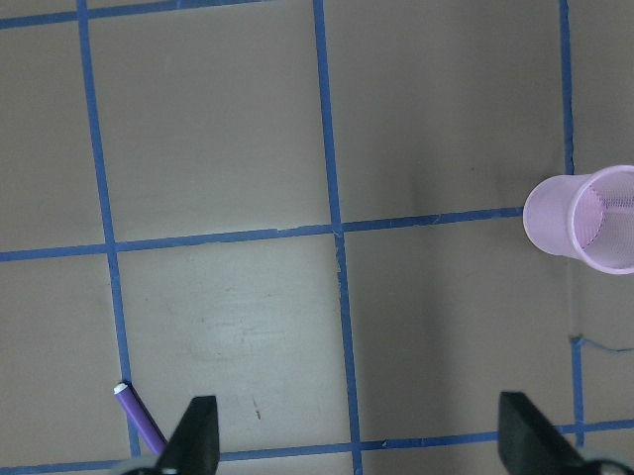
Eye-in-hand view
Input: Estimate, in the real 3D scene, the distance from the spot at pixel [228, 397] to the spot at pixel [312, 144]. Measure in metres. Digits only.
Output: 0.284
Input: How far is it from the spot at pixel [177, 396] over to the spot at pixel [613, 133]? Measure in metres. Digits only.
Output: 0.525
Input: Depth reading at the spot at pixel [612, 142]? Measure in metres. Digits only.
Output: 0.455
